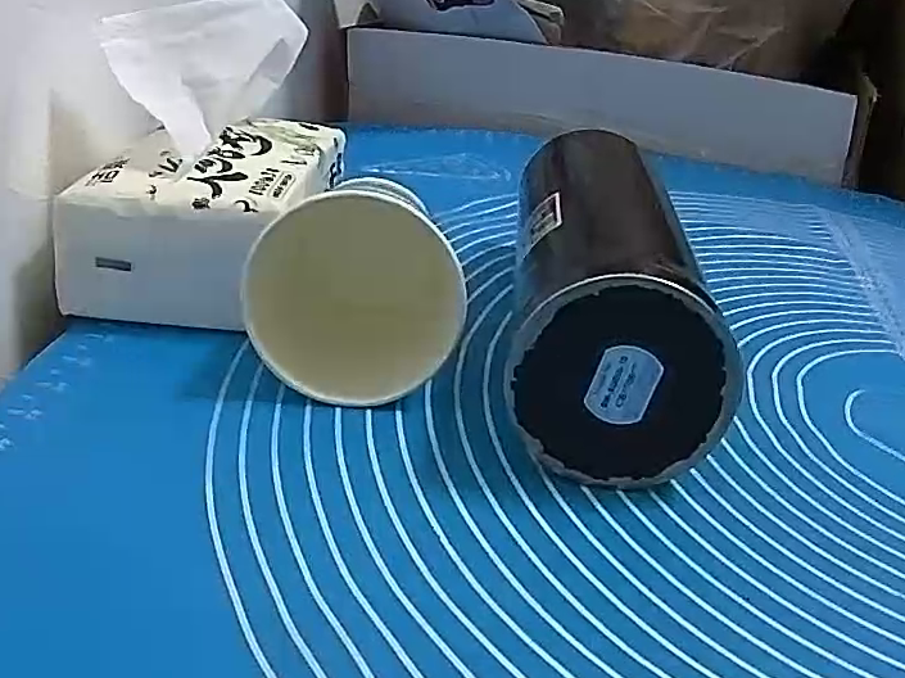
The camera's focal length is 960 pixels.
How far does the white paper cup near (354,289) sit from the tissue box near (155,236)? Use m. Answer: About 0.087 m.
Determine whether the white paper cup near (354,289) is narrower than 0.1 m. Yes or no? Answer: Yes.
